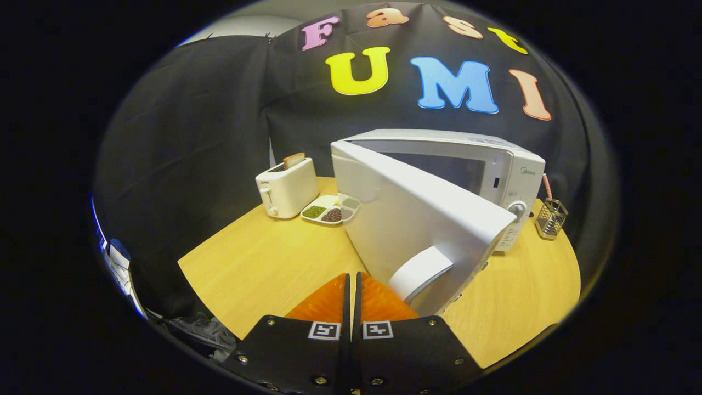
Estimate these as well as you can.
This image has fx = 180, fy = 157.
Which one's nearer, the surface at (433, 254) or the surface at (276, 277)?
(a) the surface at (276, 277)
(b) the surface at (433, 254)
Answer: (b)
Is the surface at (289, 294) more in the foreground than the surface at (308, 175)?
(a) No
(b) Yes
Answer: (b)
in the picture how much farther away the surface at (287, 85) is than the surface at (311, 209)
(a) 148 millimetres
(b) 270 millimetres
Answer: (a)
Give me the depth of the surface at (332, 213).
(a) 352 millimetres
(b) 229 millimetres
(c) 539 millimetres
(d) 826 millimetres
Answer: (c)
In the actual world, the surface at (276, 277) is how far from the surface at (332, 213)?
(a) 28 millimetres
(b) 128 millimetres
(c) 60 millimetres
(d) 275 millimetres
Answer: (d)
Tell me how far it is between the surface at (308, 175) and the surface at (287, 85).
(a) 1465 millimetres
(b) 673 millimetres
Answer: (b)
